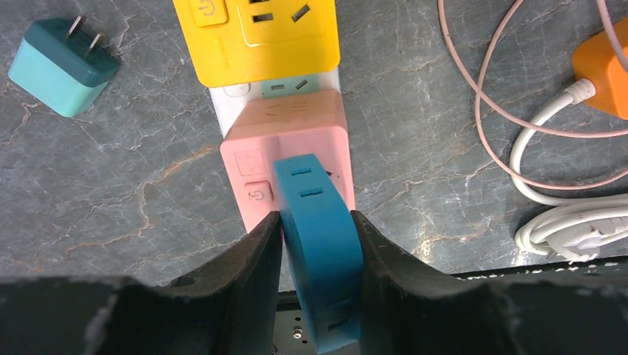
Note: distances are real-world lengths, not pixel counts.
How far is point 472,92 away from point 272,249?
7.20 inches

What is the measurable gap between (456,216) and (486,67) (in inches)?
4.91

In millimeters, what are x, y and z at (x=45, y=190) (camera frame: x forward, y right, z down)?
(266, -229, 10)

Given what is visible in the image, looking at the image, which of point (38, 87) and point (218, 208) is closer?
point (38, 87)

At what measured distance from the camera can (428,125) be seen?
23.2 cm

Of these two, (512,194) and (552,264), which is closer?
(512,194)

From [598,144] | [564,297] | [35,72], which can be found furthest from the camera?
[598,144]

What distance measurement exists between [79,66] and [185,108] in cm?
6.4

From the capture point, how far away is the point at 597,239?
0.244 meters

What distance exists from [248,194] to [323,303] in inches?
2.90

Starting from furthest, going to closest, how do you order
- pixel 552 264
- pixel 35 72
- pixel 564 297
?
1. pixel 552 264
2. pixel 35 72
3. pixel 564 297

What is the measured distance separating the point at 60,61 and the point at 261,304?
195mm

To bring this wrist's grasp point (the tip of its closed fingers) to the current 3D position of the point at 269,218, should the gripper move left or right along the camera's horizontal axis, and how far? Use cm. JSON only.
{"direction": "left", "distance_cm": 1.8}

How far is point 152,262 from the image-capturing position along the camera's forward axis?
1.008ft

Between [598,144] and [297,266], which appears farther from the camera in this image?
[598,144]

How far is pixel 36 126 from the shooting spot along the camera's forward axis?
0.775 feet

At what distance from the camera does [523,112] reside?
0.743 feet

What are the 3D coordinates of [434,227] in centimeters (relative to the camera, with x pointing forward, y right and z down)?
(28.0, 10.1, 4.3)

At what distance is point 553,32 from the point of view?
0.200 metres

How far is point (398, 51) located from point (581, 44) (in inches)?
4.58

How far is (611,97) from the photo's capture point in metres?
0.193

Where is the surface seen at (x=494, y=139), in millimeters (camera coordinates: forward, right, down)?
(237, 130, -29)

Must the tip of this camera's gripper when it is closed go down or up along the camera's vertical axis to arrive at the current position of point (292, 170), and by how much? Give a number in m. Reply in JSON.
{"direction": "up", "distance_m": 0.022}

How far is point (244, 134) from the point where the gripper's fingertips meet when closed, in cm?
5.1

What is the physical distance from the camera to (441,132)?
235 mm

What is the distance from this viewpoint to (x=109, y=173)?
0.256m

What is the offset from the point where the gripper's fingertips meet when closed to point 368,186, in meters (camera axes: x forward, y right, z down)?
(0.111, 0.042, -0.012)
